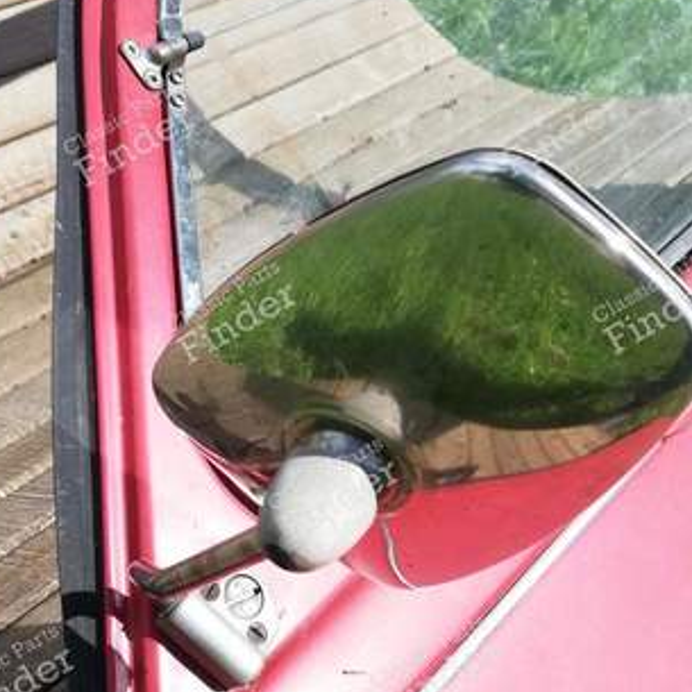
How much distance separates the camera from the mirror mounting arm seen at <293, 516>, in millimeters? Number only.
592
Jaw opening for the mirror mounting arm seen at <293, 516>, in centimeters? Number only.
3
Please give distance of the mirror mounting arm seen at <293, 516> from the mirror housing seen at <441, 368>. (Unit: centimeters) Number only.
6
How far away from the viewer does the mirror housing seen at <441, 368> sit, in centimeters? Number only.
60
